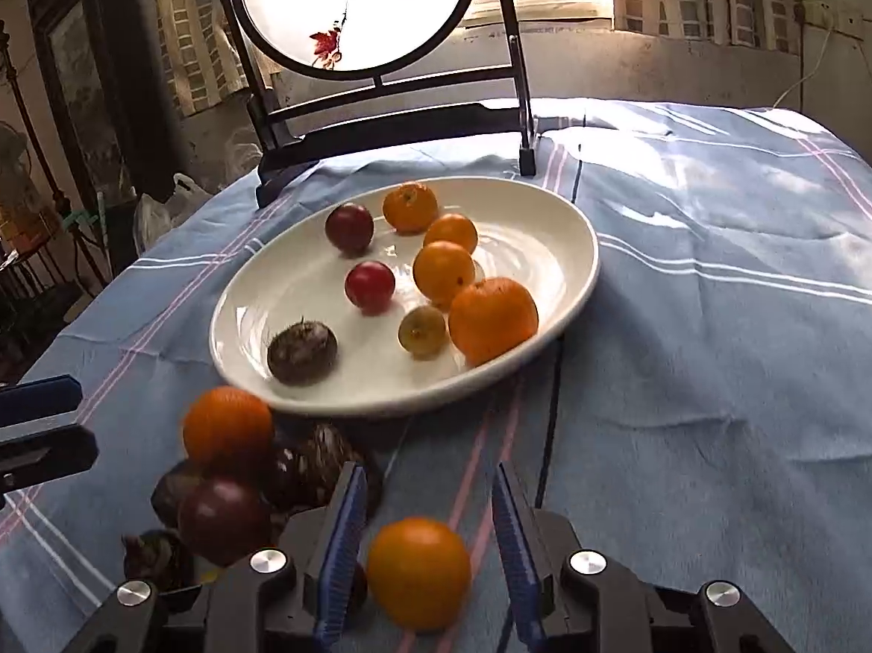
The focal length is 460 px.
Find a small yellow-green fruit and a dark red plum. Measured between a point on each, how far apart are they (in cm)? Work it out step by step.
Small yellow-green fruit: pixel (422, 332), depth ≈ 25.3 cm
Dark red plum: pixel (350, 227), depth ≈ 34.4 cm
Difference in the image plane ≈ 10.5 cm
Depth difference = 34.4 − 25.3 = 9.1 cm
Distance = √(difference in the image plane² + depth difference²) = √(10.5² + 9.1²) = 13.9 cm
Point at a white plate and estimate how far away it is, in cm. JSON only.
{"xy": [562, 270], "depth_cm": 27.3}
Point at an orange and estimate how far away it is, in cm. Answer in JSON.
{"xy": [418, 572], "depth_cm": 13.9}
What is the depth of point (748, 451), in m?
0.155
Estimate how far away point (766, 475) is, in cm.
14.6
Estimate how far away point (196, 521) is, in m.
0.158
